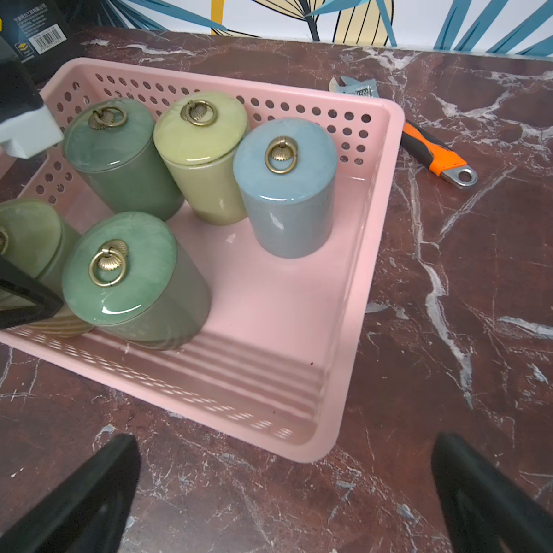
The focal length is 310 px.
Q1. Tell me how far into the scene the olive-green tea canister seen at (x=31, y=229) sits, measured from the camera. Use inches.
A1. 8.6 in

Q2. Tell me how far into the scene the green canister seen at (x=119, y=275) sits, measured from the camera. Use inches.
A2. 7.7 in

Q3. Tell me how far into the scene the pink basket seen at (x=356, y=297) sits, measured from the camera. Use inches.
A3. 7.5 in

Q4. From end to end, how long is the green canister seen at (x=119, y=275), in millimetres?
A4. 108 mm

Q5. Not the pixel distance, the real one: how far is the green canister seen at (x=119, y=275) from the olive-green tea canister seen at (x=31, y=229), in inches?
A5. 3.2 in

